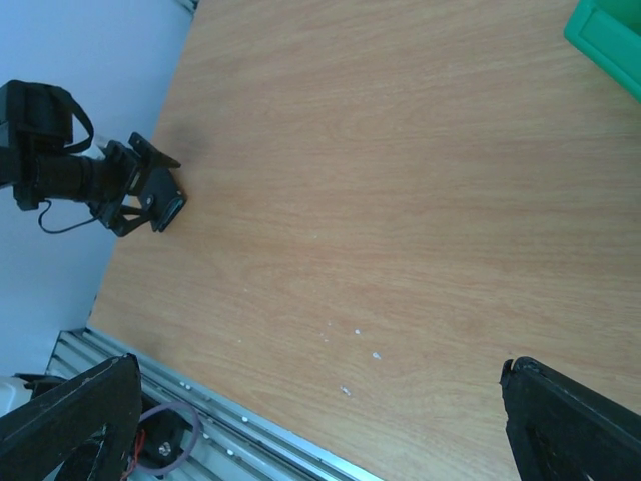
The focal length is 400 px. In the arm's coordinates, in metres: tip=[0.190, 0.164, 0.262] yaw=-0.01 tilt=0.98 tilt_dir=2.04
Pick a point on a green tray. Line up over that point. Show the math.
Green tray: at (604, 27)
Going straight down, the gripper lands at: (516, 388)
Gap right in the picture ~ 0.109 m
Gap up in the picture ~ 0.244 m
Picture right, in the arm's axes = (cos(yaw), sin(yaw)) = (cos(-0.01), sin(-0.01)) = (1.000, -0.010)
Picture up, in the arm's axes = (-sin(yaw), cos(yaw)) = (0.010, 1.000)
Move = gap right * picture right + gap up * picture up = 0.109 * (1.000, -0.010) + 0.244 * (0.010, 1.000) = (0.111, 0.243) m
New position = tip + move = (0.190, 0.164) + (0.111, 0.243) = (0.301, 0.407) m
Length of the move = sqrt(0.111**2 + 0.243**2) = 0.267 m
Lined up already (within 0.02 m)? 0.267 >= 0.02, so no
